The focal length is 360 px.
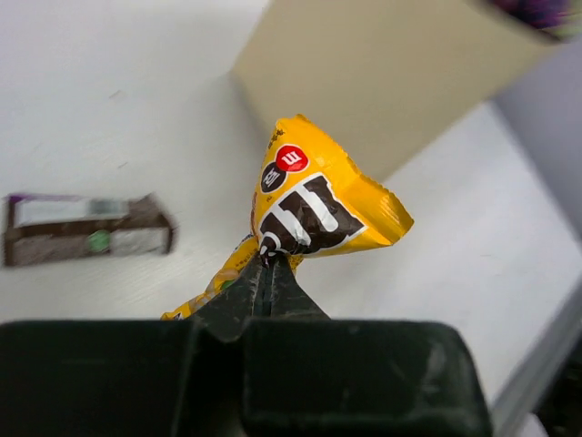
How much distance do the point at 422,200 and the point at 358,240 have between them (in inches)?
16.13

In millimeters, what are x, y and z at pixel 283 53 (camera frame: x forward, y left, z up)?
(339, 1, 161)

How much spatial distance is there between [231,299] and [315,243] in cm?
4.0

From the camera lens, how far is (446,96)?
0.743 feet

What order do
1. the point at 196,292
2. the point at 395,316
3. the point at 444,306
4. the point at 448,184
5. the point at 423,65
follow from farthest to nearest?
the point at 448,184
the point at 444,306
the point at 395,316
the point at 196,292
the point at 423,65

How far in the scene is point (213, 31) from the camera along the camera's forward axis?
0.43 metres

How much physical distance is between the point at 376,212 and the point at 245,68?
0.34 m

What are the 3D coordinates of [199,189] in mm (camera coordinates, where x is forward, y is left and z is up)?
(371, 88, 33)

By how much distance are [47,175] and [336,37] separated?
10.82 inches

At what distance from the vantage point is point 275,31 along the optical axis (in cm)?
33.5

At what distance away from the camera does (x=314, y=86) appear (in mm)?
321

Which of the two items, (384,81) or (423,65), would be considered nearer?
(423,65)

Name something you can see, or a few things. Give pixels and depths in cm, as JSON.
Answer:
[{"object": "dark brown bar", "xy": [87, 227], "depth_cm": 30.3}, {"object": "yellow-brown packet", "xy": [314, 206], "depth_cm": 12.4}]

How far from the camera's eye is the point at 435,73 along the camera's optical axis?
224 mm

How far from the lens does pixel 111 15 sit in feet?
1.27

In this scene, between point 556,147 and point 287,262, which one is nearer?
point 287,262

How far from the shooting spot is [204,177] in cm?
37.7

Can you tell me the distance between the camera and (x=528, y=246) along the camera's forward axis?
562mm
